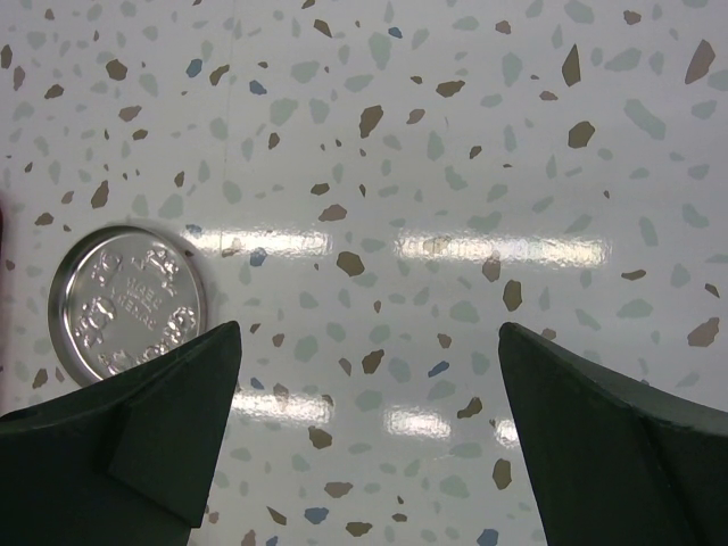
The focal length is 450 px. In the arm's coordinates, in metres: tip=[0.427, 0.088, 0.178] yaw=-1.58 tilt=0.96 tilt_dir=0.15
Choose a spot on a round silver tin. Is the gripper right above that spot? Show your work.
Round silver tin: at (127, 296)
Where the gripper would land: (421, 320)
Error right in the picture ≈ -0.232 m
Error up in the picture ≈ 0.017 m
Picture right, in the arm's axes = (cos(yaw), sin(yaw)) = (cos(-1.58), sin(-1.58)) = (-0.009, -1.000)
Picture up, in the arm's axes = (-sin(yaw), cos(yaw)) = (1.000, -0.009)
Move = error right × picture right + error up × picture up = -0.232 × (-0.009, -1.000) + 0.017 × (1.000, -0.009) = (0.019, 0.232) m
Goal = tip + move = (0.427, 0.088) + (0.019, 0.232) = (0.446, 0.320) m
Length of the move = √(0.019² + 0.232²) = 0.233 m
Lined up (within 0.02 m)? 0.233 ≥ 0.02, so no
